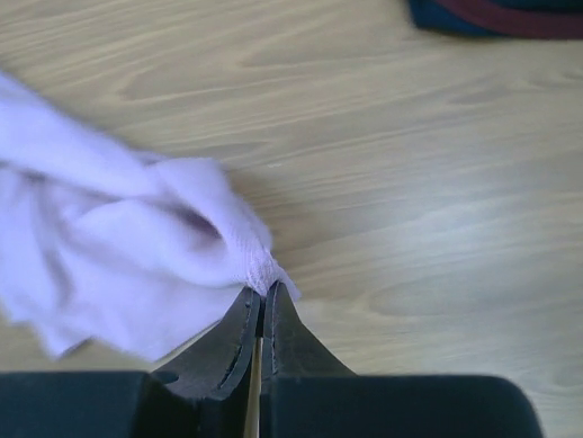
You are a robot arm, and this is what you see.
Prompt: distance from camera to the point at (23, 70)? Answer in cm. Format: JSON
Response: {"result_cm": 40.8}

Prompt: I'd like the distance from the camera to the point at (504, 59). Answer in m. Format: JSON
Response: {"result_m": 0.340}

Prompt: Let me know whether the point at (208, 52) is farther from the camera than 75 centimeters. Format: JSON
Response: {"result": false}

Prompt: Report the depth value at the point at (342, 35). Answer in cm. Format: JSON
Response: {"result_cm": 36.2}

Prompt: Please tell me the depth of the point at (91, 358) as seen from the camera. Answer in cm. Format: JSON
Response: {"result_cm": 36.3}

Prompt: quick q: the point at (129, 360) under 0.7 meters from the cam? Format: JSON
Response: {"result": true}

